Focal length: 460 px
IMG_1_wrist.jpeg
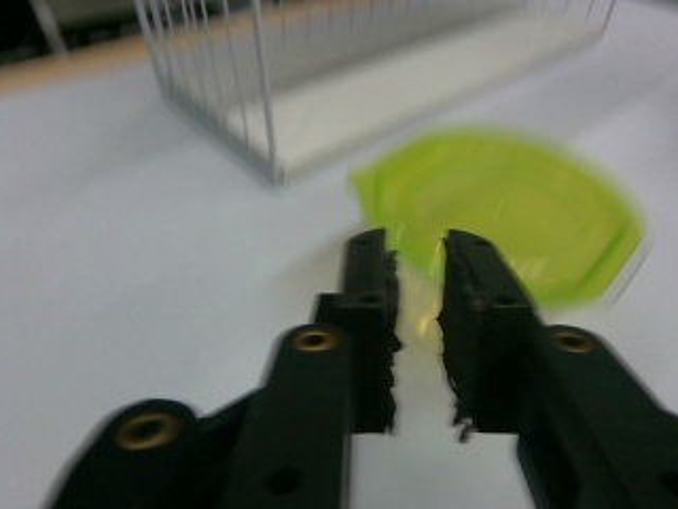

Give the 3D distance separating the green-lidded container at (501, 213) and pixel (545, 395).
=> Around 0.124 m, point to point.
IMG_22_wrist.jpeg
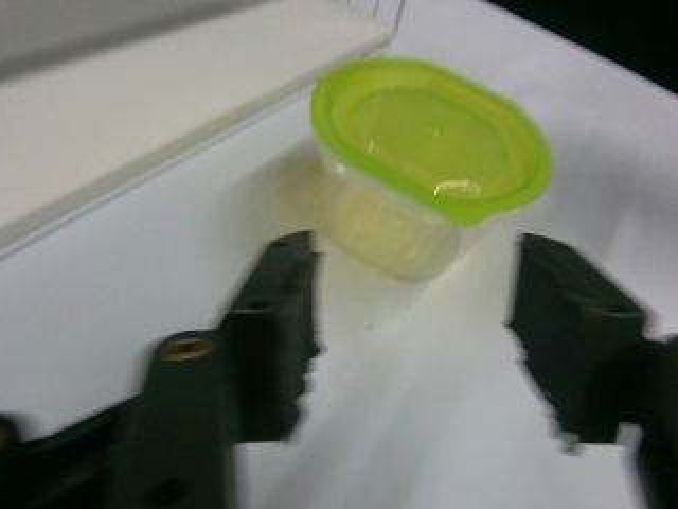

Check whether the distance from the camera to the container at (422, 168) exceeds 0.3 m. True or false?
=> false
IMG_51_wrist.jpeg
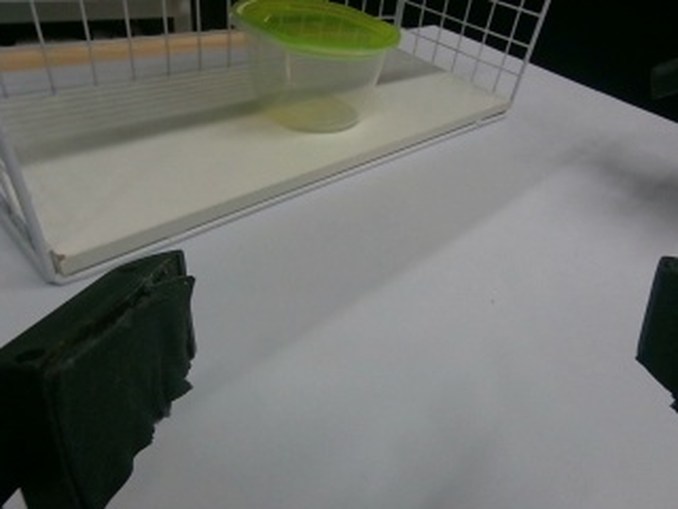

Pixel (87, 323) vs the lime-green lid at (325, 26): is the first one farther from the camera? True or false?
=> false
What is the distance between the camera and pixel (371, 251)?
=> Maybe 0.251 m.
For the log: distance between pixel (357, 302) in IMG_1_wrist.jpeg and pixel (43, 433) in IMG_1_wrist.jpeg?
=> My estimate is 0.161 m.
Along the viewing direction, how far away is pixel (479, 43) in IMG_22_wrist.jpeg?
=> Somewhere near 0.415 m.
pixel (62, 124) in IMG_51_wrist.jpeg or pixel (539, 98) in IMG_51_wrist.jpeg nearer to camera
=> Should be pixel (62, 124) in IMG_51_wrist.jpeg.
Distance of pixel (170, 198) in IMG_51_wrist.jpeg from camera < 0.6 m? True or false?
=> true
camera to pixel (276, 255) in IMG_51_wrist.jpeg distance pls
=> Roughly 0.238 m.
